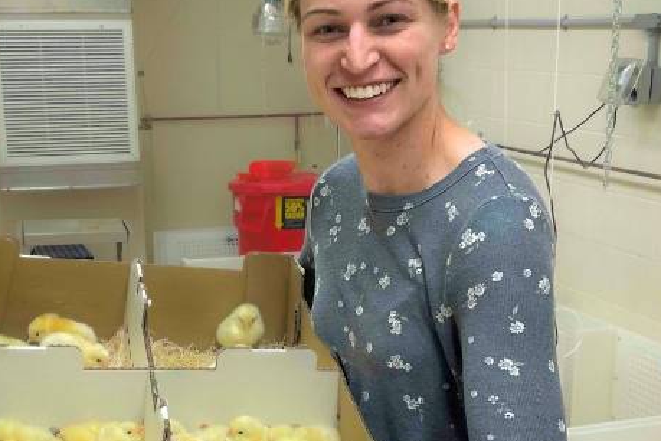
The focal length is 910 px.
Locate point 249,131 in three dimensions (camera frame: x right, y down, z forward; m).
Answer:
(-0.49, -0.53, 5.54)

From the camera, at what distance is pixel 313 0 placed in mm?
1078

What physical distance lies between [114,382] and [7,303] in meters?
0.79

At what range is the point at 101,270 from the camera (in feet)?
8.39

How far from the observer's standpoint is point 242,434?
1814mm

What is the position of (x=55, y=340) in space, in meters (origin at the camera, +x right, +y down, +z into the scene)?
(-0.71, 0.31, 2.32)

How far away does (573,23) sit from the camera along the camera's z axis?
3.33m

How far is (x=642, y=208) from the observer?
3.03 m

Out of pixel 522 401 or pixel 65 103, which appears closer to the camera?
pixel 522 401

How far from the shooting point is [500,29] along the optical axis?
3860mm

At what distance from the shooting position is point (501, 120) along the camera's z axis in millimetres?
3867

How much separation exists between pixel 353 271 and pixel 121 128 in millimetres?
3722

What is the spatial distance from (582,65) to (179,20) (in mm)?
2716

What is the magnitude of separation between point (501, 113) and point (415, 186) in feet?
9.39

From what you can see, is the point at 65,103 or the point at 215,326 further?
the point at 65,103

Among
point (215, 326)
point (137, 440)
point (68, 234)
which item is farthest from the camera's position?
point (68, 234)

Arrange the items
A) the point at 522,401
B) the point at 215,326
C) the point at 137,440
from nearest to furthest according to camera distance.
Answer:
the point at 522,401
the point at 137,440
the point at 215,326

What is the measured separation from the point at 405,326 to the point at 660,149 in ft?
7.02

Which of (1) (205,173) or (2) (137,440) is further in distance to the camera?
(1) (205,173)

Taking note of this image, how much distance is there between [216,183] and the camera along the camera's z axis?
18.1ft

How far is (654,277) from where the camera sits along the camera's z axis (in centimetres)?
299

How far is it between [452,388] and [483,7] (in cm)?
320

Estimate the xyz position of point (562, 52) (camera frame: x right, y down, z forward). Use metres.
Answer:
(0.84, -0.61, 3.40)
